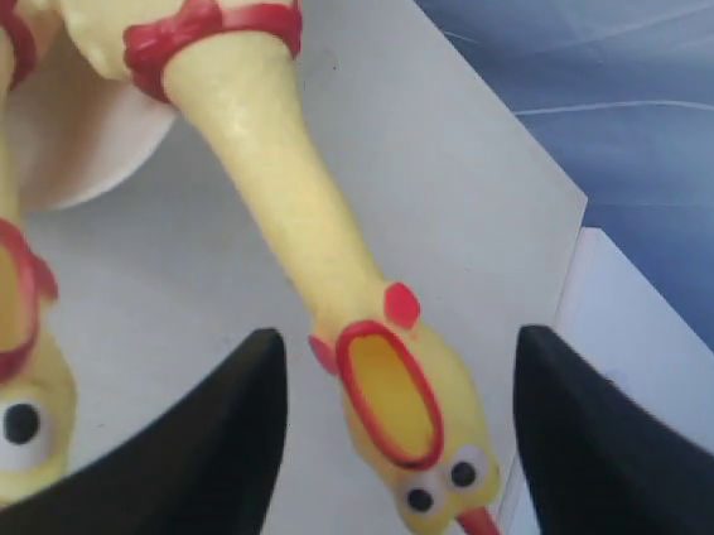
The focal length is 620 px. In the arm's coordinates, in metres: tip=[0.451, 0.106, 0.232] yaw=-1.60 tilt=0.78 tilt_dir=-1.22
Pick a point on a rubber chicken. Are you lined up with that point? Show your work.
Rubber chicken: at (186, 14)
Going straight down, the gripper lands at: (34, 226)
Offset right in the image ≈ -0.007 m (measured in the arm's xy plane; from this camera angle, the point appears right of the landing spot)
Offset up in the image ≈ 0.076 m
Image right, in the arm's axes = (cos(yaw), sin(yaw)) = (cos(-1.60), sin(-1.60)) = (-0.029, -1.000)
Image up, in the arm's axes = (-sin(yaw), cos(yaw)) = (1.000, -0.029)
Move = offset right × image right + offset up × image up = -0.007 × (-0.029, -1.000) + 0.076 × (1.000, -0.029) = (0.076, 0.005) m
New position = tip + move = (0.451, 0.106) + (0.076, 0.005) = (0.527, 0.111) m
Length of the move = √(0.076² + 0.005²) = 0.076 m
Lined up (within 0.02 m)? 0.076 ≥ 0.02, so no
